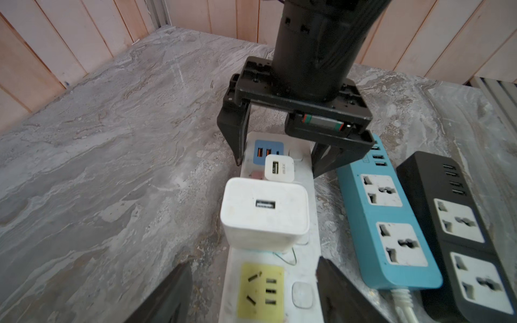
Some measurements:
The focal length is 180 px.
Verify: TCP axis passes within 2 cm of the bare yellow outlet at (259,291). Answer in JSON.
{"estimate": false}
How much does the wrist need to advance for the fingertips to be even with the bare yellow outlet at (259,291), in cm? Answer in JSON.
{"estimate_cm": 1.9}
